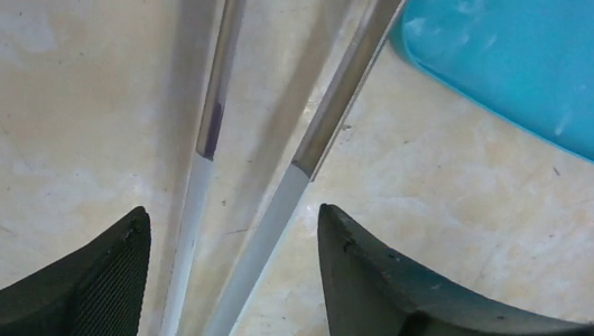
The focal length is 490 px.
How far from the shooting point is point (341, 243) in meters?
0.117

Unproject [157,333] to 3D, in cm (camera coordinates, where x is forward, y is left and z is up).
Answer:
(22.3, 6.6, -7.8)

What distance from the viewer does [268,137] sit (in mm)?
209

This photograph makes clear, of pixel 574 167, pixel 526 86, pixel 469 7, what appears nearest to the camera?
pixel 469 7

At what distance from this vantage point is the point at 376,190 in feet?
0.782

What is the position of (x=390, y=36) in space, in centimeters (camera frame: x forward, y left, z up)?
(21.2, -3.9, 5.6)

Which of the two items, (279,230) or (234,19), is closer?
(234,19)

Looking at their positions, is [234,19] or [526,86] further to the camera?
[526,86]

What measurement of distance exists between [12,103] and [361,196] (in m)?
0.156

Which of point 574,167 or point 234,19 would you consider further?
point 574,167

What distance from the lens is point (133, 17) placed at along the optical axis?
6.80 inches

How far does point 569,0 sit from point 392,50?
9.0 cm

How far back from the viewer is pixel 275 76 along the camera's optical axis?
0.658ft

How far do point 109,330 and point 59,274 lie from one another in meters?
0.016

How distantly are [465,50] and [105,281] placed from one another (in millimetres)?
191

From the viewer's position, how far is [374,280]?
0.092 meters

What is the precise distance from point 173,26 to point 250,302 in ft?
0.441

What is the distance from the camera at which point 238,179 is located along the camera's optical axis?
0.691ft

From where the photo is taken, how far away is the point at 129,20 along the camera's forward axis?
0.566 feet

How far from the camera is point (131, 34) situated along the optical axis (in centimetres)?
17.4

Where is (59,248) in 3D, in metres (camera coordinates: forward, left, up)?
(0.192, 0.099, -0.034)

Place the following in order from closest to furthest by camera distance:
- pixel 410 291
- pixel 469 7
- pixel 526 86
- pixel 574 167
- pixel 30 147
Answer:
pixel 410 291
pixel 30 147
pixel 469 7
pixel 526 86
pixel 574 167

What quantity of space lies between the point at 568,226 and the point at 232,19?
0.226 meters
